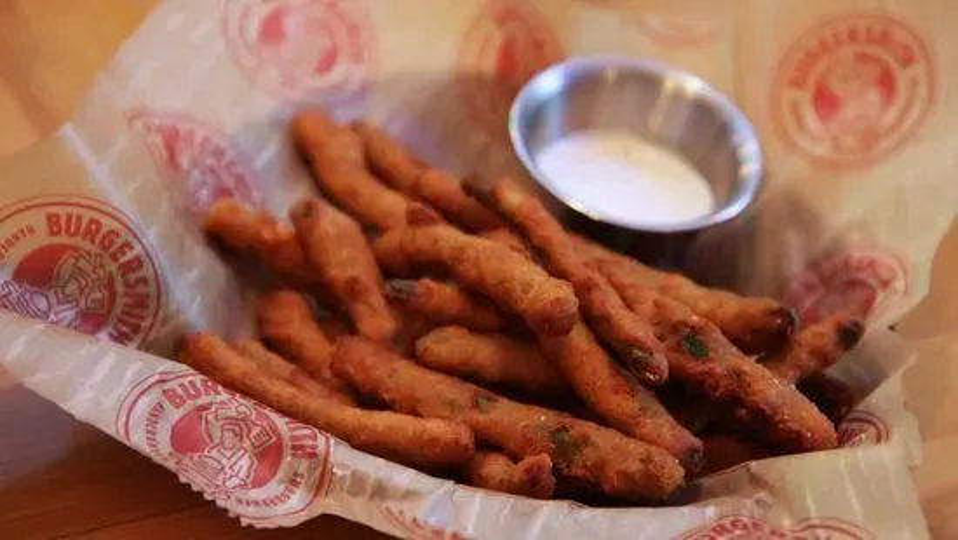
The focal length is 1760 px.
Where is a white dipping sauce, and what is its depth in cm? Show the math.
Position in the image: (626, 178)
Endpoints: (539, 154), (715, 204)
Apparent size = √((715 − 539)² + (204 − 154)²) = 183 px
Actual size ≈ 4.9 cm
Distance from the camera = focal length × actual size ÷ apparent size = 1760 × 4.9 ÷ 183 = 47.1 cm
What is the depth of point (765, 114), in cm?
47.6
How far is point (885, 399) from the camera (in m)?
0.384
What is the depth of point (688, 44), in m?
0.490
